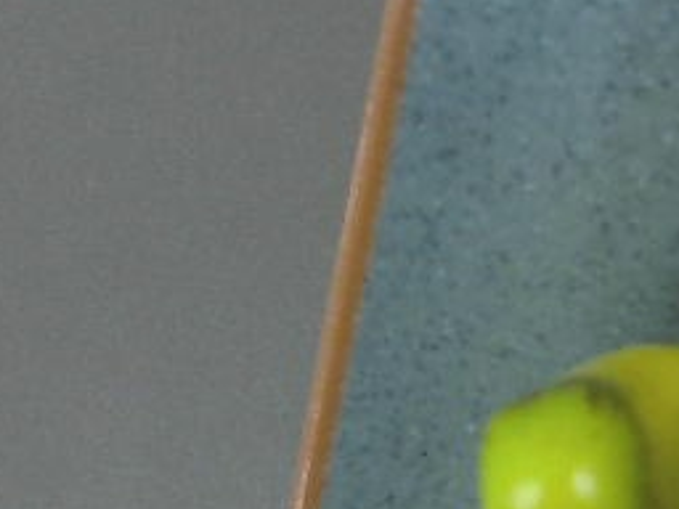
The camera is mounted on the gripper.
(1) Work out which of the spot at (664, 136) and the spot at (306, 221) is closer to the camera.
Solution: the spot at (664, 136)
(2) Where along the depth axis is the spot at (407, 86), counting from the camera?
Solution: 15.5 centimetres
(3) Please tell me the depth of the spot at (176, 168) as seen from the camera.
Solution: 25.2 centimetres
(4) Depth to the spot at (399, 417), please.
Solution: 17.3 centimetres
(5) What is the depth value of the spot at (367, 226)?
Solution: 16.4 centimetres
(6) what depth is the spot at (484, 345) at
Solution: 16.8 centimetres
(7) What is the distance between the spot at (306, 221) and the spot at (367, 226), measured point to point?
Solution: 7.7 centimetres
